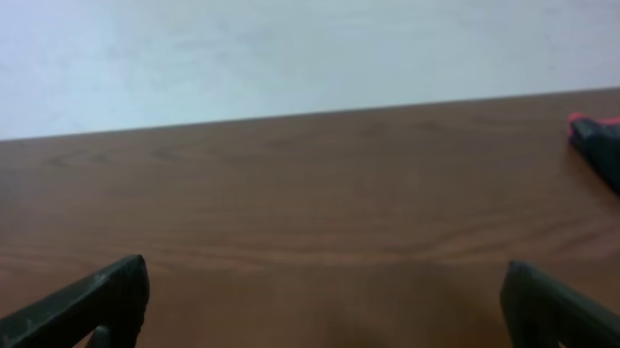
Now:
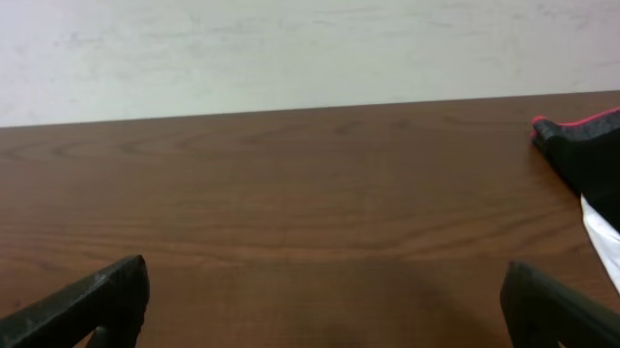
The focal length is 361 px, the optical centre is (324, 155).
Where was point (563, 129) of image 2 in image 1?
[604, 126]
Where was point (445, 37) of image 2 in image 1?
[473, 34]
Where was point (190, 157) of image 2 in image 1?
[220, 162]
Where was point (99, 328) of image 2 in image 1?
on the gripper
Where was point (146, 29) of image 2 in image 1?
[176, 38]
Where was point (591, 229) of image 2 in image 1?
out of view
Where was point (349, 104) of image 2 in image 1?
[376, 106]
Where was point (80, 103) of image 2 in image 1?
[115, 111]
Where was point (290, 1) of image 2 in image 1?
[314, 5]
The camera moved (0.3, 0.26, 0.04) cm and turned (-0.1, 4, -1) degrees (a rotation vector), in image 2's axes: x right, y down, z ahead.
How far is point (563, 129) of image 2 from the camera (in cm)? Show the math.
In image 1: (604, 126)
Lens distortion: small
Corrected for the turn = (604, 126) rotated by (0.1, -4, 1) degrees = (566, 131)
Disparity in x = 566 − 563 = 3 px, too small to triangulate
Depth by eye ≈ 42.6 cm
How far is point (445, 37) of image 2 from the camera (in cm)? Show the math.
In image 1: (473, 34)
Lens distortion: small
Corrected for the turn = (473, 34) rotated by (0.1, -4, 1) degrees = (446, 39)
Disparity in y = 39 − 37 = 2 px, too small to triangulate
Depth by eye ≈ 54.8 cm
